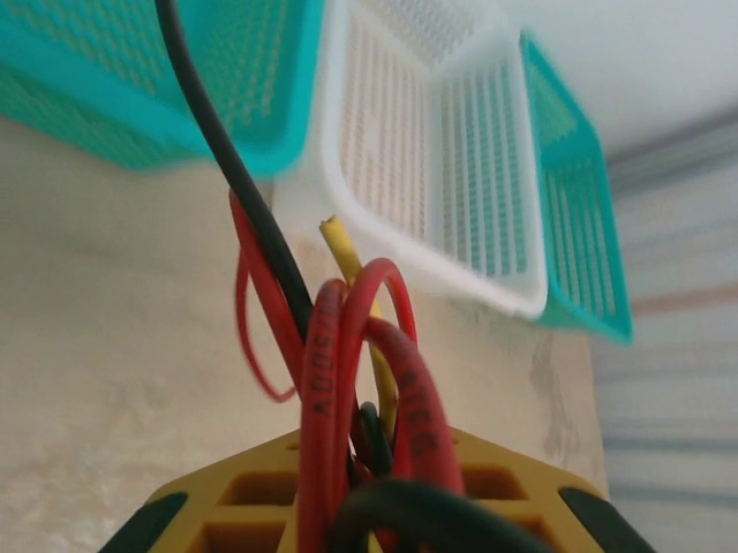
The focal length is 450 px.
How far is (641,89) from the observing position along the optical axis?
2.428 feet

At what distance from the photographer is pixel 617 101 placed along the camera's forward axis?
2.528ft

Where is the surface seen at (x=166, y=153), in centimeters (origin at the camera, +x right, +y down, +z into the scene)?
(-9.4, -5.7, 21.2)

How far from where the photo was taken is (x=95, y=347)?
22.6cm

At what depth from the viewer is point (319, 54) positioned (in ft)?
0.819

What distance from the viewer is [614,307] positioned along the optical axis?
0.596m

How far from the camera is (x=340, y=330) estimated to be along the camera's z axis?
0.073m

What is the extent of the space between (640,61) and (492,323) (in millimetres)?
500

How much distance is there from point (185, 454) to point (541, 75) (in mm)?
598

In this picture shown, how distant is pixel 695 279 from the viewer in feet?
2.426

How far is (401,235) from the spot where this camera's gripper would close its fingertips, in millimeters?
174

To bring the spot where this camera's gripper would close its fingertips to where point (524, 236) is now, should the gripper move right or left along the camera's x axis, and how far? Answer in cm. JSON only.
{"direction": "right", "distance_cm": 14.8}

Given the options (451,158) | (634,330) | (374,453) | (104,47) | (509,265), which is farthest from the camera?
(634,330)

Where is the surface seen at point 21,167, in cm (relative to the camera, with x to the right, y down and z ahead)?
(-17.0, -5.2, 22.0)

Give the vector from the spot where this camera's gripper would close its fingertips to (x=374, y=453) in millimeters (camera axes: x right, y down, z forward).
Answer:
(1, 0, -9)

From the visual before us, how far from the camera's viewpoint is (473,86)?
20.13 inches

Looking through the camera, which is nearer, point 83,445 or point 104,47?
point 83,445

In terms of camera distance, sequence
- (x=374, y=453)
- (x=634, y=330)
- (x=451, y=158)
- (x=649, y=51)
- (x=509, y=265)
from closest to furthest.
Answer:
(x=374, y=453) < (x=509, y=265) < (x=451, y=158) < (x=649, y=51) < (x=634, y=330)

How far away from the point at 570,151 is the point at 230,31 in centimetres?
58.4

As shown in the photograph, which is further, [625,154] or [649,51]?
[625,154]

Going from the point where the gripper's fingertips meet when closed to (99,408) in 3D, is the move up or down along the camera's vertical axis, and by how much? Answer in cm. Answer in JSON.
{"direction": "down", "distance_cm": 3.3}

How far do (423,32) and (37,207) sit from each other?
0.427 metres

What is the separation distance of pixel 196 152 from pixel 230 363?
0.145 metres

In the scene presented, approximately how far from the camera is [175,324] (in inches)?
10.18

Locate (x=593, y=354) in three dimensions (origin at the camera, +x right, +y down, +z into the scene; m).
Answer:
(0.418, 0.147, 0.816)

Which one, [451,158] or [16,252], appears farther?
[451,158]

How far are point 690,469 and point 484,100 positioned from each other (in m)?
0.632
